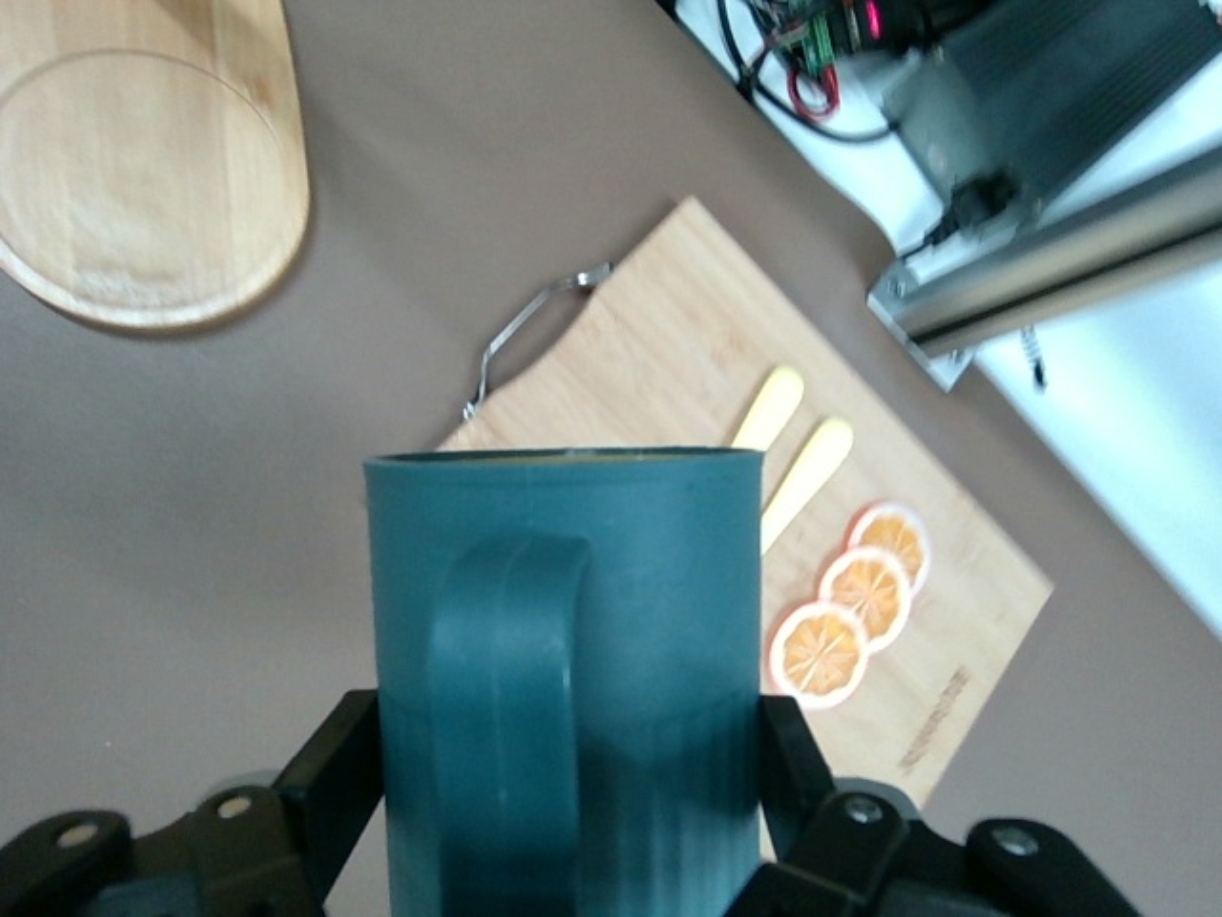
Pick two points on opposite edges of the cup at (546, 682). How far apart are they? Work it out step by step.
Actual size: about 6.6 cm
Edge pixels: (379, 682), (757, 682)
Size in the image = 757 - 379 = 378 px
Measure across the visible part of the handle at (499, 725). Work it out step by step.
Actual size: about 1.9 cm
Edge pixels: (432, 723), (575, 728)
Size in the image = sqrt((575 - 432)^2 + (728 - 723)^2) = 143 px
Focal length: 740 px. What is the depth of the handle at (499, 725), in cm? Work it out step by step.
Depth = focal length * actual size / size in the image = 740 * 1.9 / 143 = 9.8 cm
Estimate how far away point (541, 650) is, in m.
0.097
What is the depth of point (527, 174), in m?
0.396
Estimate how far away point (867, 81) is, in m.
0.485
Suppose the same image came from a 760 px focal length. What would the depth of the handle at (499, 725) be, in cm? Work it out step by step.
Depth = focal length * actual size / size in the image = 760 * 1.9 / 143 = 10.1 cm
